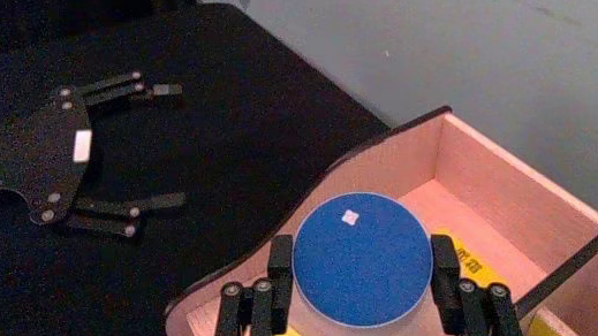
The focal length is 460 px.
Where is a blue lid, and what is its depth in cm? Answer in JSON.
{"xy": [362, 258], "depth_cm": 15.4}
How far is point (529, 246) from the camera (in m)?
0.251
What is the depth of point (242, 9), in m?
0.737
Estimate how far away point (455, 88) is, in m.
0.394
